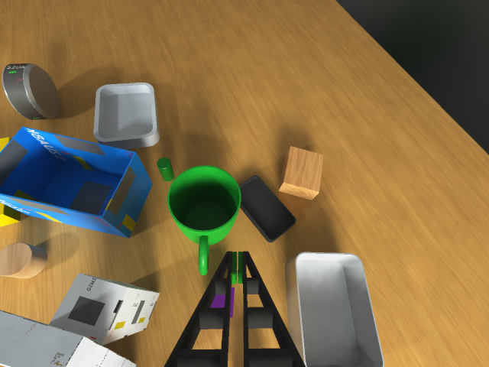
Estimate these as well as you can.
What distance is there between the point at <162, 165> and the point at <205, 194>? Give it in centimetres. 8
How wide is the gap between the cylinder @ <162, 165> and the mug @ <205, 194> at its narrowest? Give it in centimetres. 5
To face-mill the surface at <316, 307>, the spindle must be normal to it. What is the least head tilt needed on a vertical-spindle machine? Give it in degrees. 0
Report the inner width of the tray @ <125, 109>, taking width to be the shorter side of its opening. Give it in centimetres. 9
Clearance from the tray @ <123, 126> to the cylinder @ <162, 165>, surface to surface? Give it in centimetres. 6
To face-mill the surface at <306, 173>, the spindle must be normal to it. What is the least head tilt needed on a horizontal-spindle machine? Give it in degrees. 90
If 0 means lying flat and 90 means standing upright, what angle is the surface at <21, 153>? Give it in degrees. 90
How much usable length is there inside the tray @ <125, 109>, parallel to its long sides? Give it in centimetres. 12
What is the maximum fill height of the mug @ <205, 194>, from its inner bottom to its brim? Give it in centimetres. 10
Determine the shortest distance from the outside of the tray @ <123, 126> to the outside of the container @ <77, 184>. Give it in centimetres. 4
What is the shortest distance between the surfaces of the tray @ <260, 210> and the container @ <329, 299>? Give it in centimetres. 3
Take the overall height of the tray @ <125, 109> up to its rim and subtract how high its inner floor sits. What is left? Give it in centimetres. 2
